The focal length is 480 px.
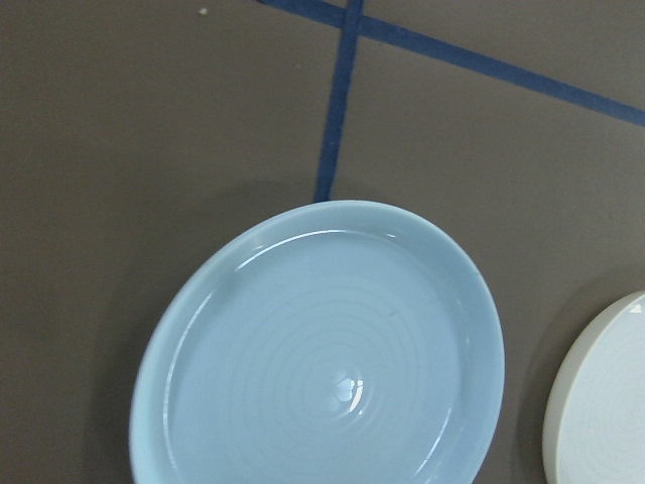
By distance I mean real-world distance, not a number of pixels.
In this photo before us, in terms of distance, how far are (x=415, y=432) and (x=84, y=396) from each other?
0.162 metres

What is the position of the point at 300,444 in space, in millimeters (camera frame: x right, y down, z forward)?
(-10, 93, 227)

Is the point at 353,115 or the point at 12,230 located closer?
the point at 12,230

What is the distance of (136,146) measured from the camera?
200mm

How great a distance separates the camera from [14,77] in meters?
0.182

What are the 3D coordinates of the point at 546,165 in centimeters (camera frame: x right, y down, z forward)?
(13.3, -5.1, 28.2)

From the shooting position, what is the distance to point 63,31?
18.7cm

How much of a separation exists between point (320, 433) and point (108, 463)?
9.6 centimetres

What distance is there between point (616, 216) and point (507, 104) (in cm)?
11.4

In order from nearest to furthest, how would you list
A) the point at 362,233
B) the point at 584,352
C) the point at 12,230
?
1. the point at 12,230
2. the point at 362,233
3. the point at 584,352

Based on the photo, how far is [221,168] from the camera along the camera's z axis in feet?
0.702

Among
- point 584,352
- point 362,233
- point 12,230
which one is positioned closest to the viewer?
point 12,230

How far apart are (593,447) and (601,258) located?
4.76 inches

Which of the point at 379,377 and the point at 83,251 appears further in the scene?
the point at 379,377

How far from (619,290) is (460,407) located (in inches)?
5.86

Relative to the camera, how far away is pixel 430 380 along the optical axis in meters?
0.250

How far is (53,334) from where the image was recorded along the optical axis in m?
0.196

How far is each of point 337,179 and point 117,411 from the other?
0.146 m

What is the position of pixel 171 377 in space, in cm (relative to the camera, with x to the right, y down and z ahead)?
(-6.5, 5.4, 20.4)

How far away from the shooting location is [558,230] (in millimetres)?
292

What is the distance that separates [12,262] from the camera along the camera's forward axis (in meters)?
0.188

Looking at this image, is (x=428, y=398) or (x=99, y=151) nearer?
(x=99, y=151)

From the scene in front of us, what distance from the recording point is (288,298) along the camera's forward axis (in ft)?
0.719
